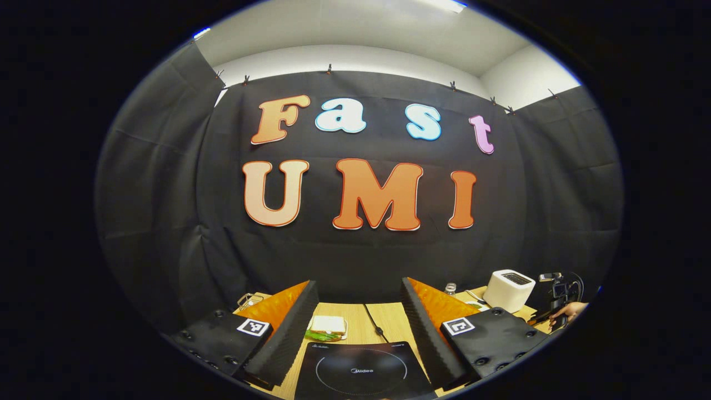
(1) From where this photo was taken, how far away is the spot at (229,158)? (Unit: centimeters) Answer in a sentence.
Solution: Seen from the camera, the spot at (229,158) lies at a depth of 69.9 cm.
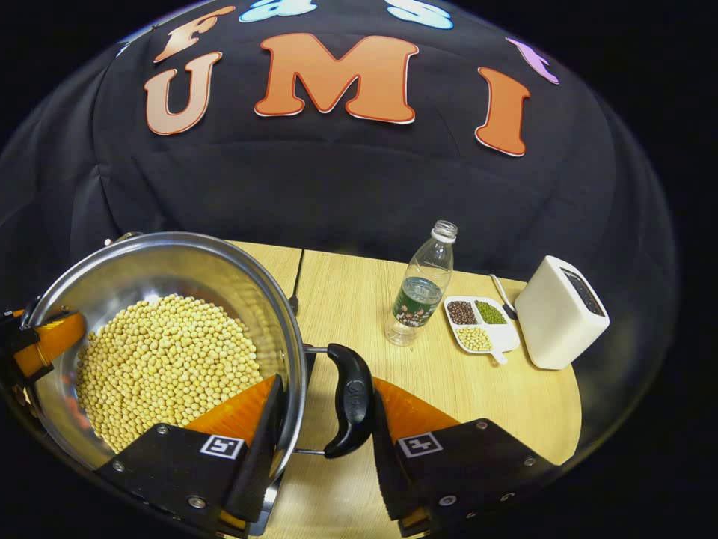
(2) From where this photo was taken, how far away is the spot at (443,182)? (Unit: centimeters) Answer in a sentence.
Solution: Seen from the camera, the spot at (443,182) lies at a depth of 49.0 cm.
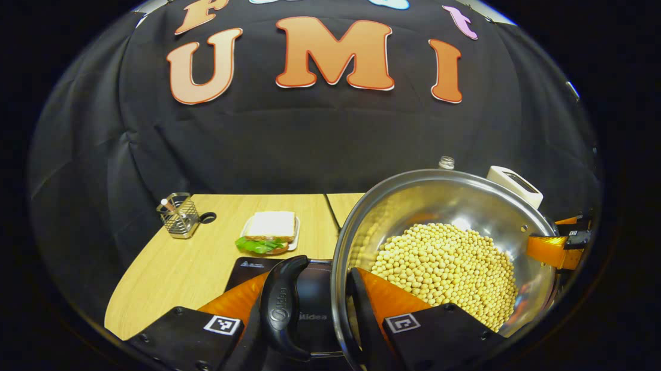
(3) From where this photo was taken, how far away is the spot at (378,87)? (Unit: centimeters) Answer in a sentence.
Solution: Seen from the camera, the spot at (378,87) lies at a depth of 48.9 cm.
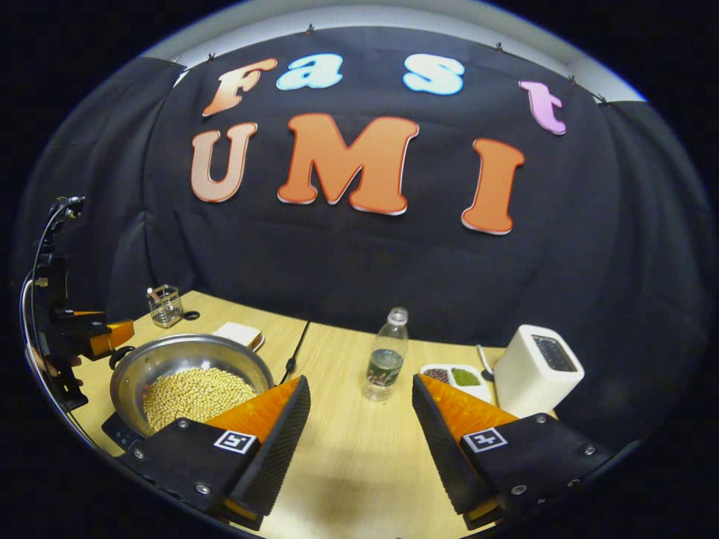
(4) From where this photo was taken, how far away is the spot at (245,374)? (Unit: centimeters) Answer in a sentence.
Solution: Seen from the camera, the spot at (245,374) lies at a depth of 35.4 cm.
